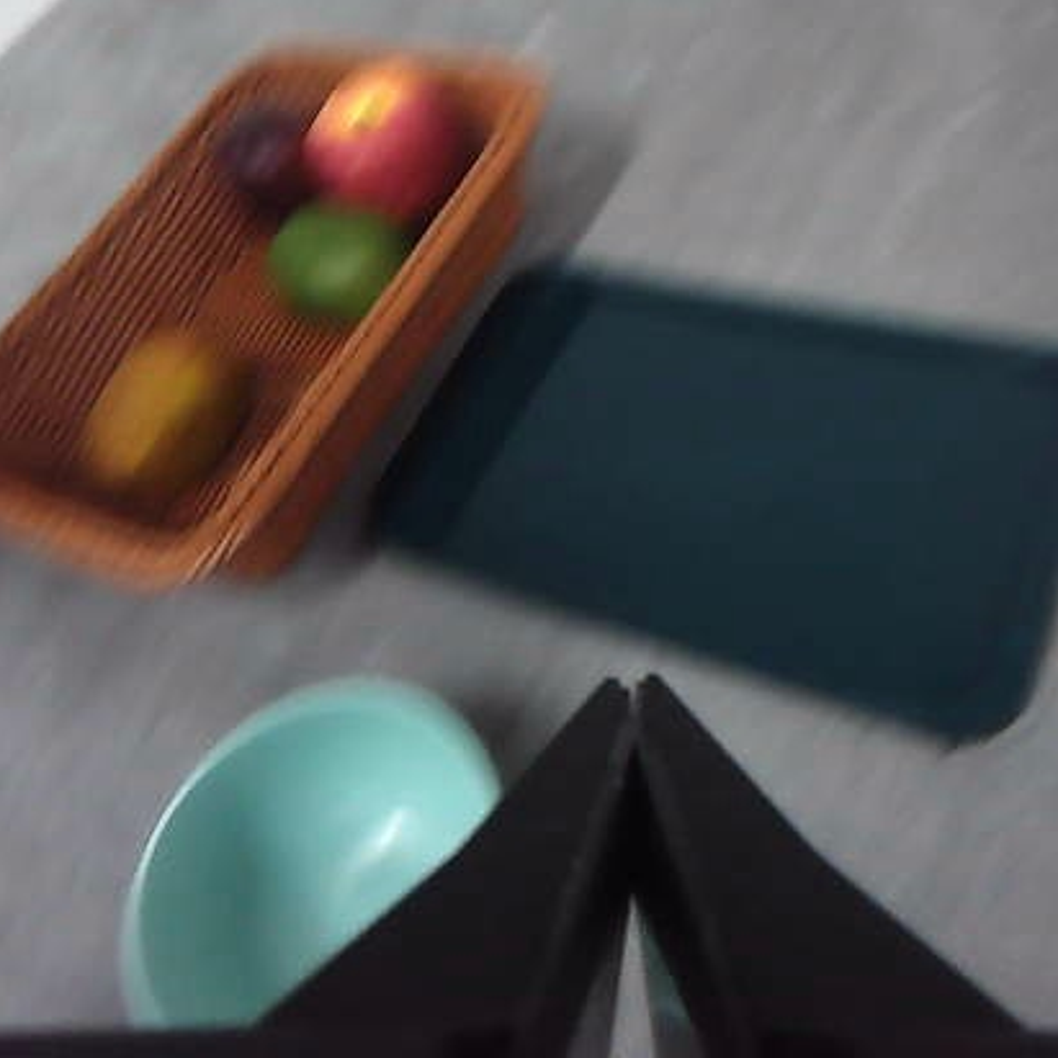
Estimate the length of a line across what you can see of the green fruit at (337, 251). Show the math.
Real size: about 5.2 cm
Opposite edges: (298, 307), (365, 212)
Size in the image = sqrt((365 - 298)^2 + (307 - 212)^2) = 116 px
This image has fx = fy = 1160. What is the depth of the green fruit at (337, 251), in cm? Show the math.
Distance = focal length * real size / size in the image = 1160 * 5.2 / 116 = 52.0 cm
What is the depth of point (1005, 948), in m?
0.34
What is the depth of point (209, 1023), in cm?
36.2
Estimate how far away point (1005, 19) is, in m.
0.56
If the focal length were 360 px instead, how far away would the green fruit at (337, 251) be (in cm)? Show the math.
Distance = focal length * real size / size in the image = 360 * 5.2 / 116 = 16.1 cm
